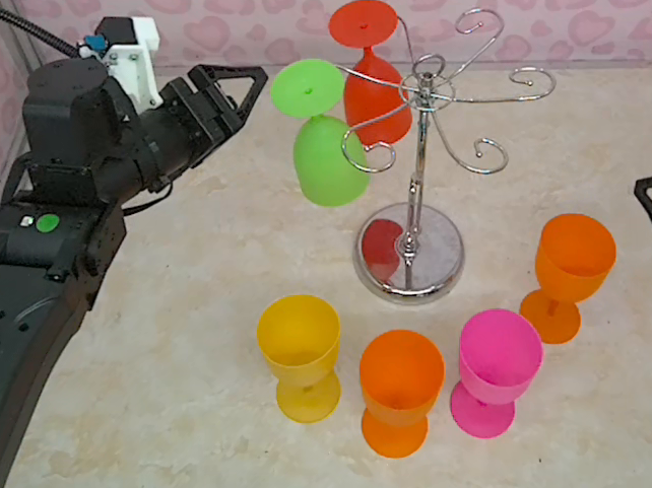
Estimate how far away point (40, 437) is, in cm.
86.1
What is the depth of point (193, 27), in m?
1.203
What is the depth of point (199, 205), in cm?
107.1
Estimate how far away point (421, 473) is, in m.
0.836
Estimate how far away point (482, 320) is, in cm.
78.1
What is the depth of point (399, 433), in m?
0.860
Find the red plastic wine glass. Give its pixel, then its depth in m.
(382, 112), 0.742 m
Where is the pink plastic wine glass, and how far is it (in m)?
(499, 353), 0.805 m
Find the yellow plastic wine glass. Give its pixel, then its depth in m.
(301, 345), 0.832 m
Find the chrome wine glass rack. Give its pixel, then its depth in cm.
(399, 247), 100.5 cm
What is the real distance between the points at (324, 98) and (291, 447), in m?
0.409
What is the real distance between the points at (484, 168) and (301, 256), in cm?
39.9
